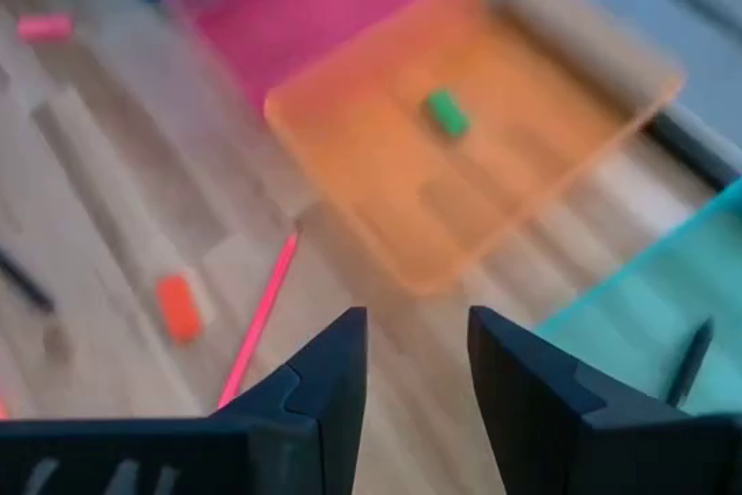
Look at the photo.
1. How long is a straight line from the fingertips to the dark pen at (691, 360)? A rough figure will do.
roughly 11 inches
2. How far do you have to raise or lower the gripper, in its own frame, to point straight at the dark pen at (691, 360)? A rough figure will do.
5 inches down
